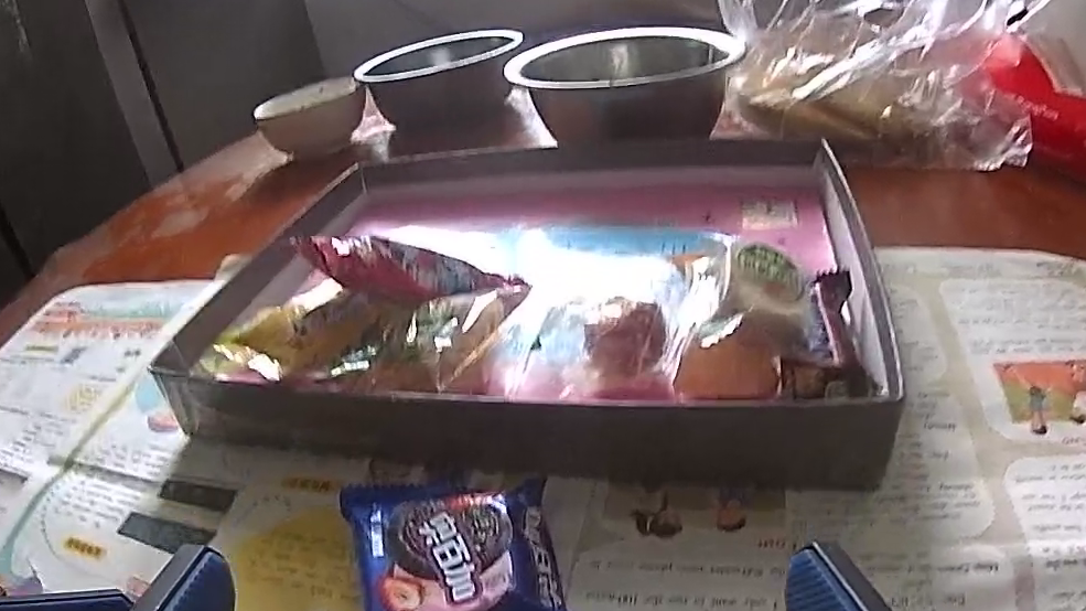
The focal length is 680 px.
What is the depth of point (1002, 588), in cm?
15.9
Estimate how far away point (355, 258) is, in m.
0.25
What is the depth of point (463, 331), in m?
0.25
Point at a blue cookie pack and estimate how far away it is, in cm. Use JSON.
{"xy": [463, 591], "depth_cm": 17.8}
